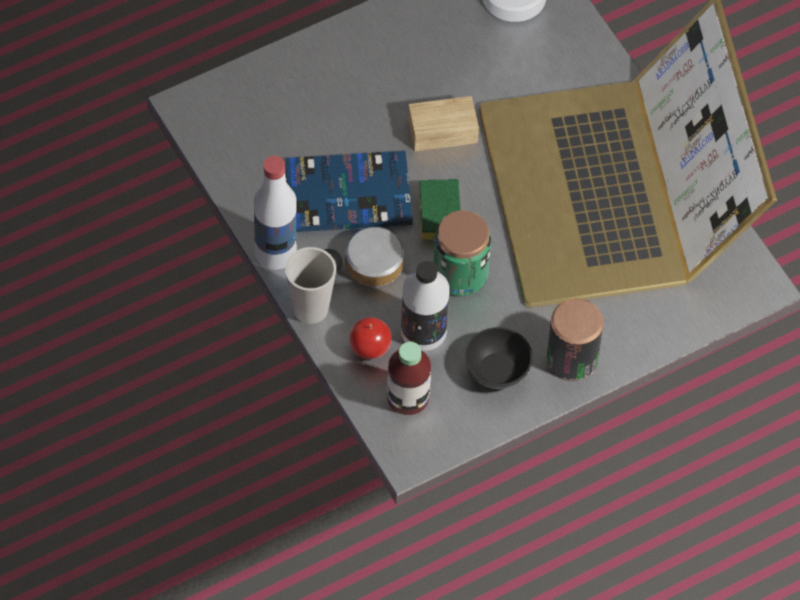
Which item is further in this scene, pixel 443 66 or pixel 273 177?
pixel 443 66

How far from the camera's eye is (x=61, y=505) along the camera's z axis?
6032 mm

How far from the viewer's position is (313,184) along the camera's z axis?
5239mm

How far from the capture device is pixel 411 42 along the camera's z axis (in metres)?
5.390

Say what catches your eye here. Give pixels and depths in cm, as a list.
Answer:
- cup (310, 283): 513.2 cm
- can (374, 256): 515.1 cm

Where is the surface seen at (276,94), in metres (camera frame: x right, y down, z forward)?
(-0.184, -0.307, 5.336)

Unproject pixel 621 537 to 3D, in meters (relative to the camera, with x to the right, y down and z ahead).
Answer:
(0.373, 0.400, 6.023)

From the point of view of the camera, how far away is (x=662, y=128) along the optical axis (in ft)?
17.284

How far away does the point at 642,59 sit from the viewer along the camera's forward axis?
6.532 metres

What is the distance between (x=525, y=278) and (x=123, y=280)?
1.285 metres

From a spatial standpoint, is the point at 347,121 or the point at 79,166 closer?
the point at 347,121

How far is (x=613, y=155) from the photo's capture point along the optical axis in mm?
5277

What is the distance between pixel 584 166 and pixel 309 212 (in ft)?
1.356

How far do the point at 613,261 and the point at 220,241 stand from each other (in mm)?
1291

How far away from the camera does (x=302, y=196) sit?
522.8cm

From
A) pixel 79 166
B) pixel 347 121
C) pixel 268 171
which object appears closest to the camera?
pixel 268 171

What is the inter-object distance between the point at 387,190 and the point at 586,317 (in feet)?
1.313

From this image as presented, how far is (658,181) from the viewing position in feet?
17.245
